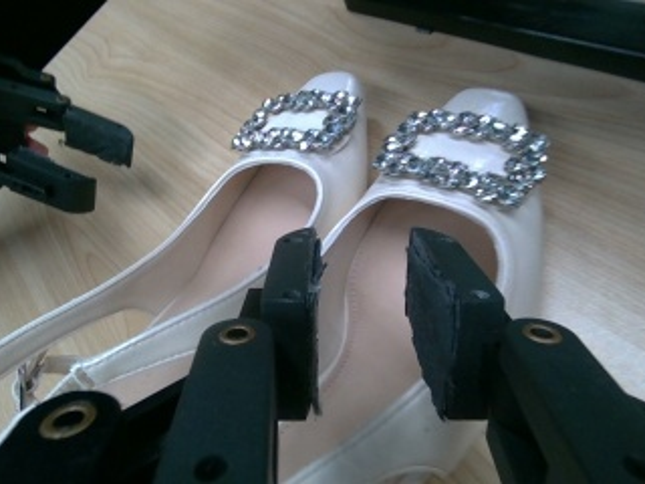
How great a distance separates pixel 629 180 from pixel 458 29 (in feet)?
0.386

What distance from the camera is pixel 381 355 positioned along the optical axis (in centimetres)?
17.4

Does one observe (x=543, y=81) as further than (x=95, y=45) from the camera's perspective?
No

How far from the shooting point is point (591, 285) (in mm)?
156

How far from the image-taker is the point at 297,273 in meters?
0.084

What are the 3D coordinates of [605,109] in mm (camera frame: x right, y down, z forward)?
(119, -56, 182)

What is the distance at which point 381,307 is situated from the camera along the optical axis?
18.1 cm

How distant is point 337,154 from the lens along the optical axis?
0.587 feet

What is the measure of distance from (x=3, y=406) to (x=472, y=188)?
0.287 m

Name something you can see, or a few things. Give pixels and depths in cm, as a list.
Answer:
- rhinestone buckle (297, 122): 19.1 cm

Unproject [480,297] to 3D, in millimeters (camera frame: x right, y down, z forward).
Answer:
(27, 9, 75)

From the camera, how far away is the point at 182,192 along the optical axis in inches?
10.65

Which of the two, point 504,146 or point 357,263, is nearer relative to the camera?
point 504,146

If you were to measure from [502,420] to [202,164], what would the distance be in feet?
0.790

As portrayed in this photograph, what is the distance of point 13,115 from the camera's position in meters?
0.247

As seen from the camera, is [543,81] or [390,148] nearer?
[390,148]

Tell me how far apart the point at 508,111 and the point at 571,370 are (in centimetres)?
13.6

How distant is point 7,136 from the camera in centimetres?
25.9
